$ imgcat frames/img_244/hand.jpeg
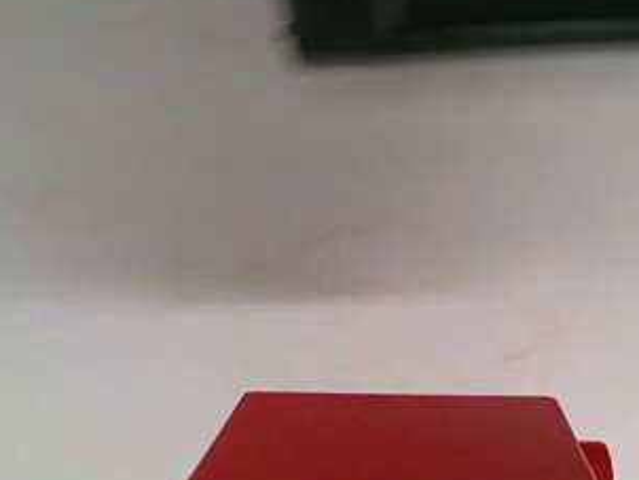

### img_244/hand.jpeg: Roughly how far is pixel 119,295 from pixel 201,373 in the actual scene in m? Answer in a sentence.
The real-world distance between pixel 119,295 and pixel 201,373 is approximately 0.021 metres.

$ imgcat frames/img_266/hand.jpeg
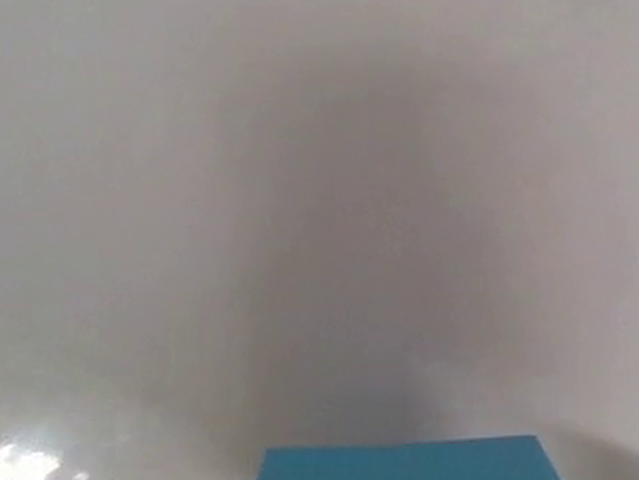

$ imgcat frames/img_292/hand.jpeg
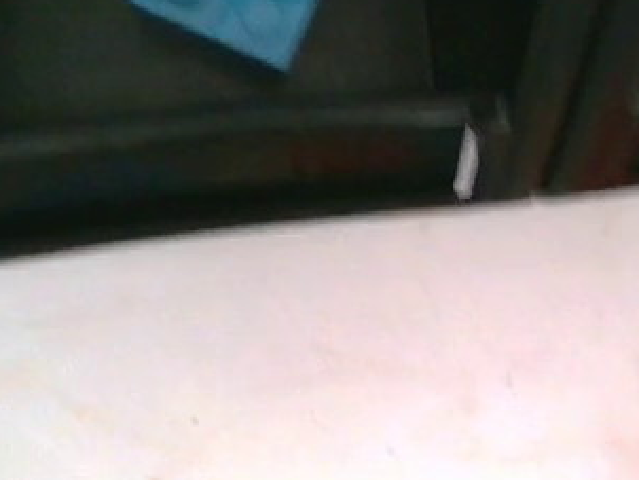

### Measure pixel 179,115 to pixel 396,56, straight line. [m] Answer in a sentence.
Pixel 179,115 and pixel 396,56 sit about 0.063 metres from each other.

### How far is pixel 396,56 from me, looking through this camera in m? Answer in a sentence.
The range from the camera to pixel 396,56 is 0.183 metres.

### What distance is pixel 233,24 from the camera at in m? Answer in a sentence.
The image puts pixel 233,24 at a depth of 0.160 metres.

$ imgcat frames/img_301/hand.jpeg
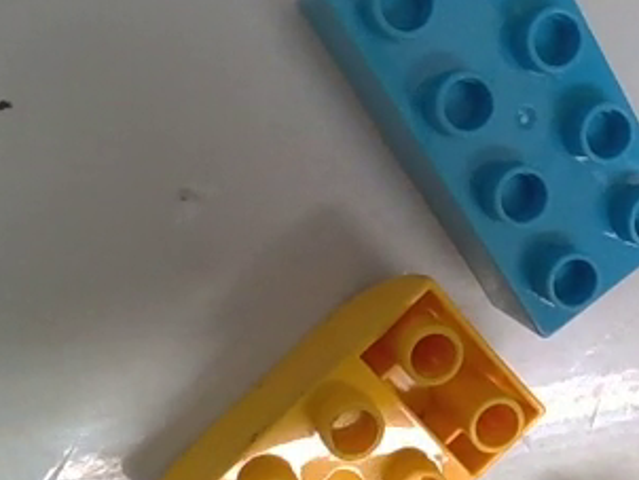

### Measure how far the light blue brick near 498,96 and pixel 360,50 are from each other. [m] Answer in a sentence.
A string stretched from the light blue brick near 498,96 to pixel 360,50 would measure 0.021 metres.

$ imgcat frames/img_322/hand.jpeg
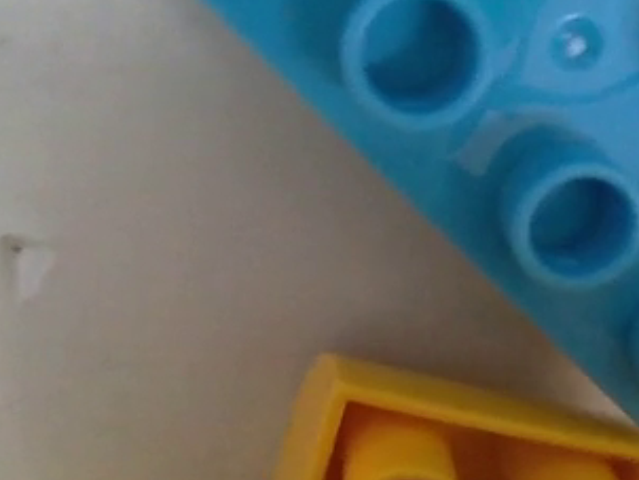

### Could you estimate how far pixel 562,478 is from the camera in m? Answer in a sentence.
Relative to the camera, pixel 562,478 sits at a depth of 0.068 metres.

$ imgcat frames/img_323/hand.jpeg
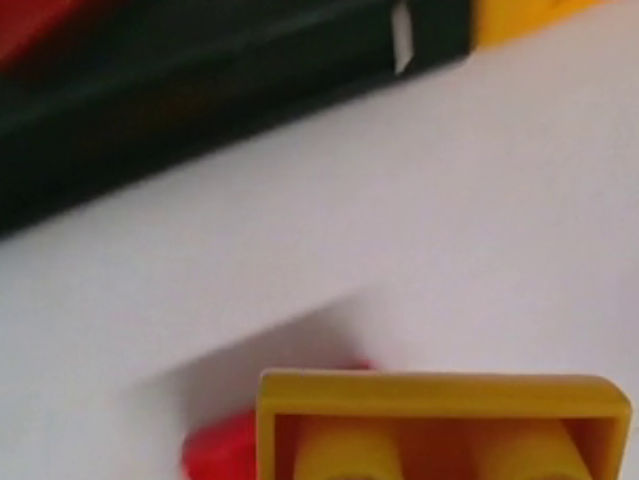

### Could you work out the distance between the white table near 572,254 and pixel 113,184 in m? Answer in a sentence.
As the crow flies, the white table near 572,254 to pixel 113,184 is 0.114 metres.

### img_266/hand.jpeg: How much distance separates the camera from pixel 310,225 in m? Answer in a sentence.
Seen from the camera, pixel 310,225 lies at a depth of 0.117 metres.

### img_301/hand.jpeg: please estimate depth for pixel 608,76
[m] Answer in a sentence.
Seen from the camera, pixel 608,76 lies at a depth of 0.123 metres.

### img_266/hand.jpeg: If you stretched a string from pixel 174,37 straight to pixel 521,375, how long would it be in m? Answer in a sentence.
Measured in 3D, the distance from pixel 174,37 to pixel 521,375 is 0.068 metres.

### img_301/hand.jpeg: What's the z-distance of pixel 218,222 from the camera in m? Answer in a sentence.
From where the picture was taken, pixel 218,222 is about 0.135 metres away.

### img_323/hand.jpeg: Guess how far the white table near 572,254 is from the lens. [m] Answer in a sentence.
From where the picture was taken, the white table near 572,254 is about 0.208 metres away.

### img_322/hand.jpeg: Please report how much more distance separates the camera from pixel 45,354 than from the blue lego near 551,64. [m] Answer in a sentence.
The front-to-back separation from the blue lego near 551,64 back to pixel 45,354 is 0.031 metres.

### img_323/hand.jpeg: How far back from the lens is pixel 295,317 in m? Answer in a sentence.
The range from the camera to pixel 295,317 is 0.201 metres.

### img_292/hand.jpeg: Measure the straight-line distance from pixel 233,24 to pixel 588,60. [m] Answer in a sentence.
The actual distance between pixel 233,24 and pixel 588,60 is close to 0.067 metres.

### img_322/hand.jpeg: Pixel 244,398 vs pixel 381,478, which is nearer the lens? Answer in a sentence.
Looking at pixel 244,398 and pixel 381,478, the camera sits closer to pixel 381,478.

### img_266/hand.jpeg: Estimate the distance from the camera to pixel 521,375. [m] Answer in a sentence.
Seen from the camera, pixel 521,375 lies at a depth of 0.119 metres.

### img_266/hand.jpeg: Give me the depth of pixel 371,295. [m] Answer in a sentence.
The camera's distance to pixel 371,295 comes out to 0.118 metres.

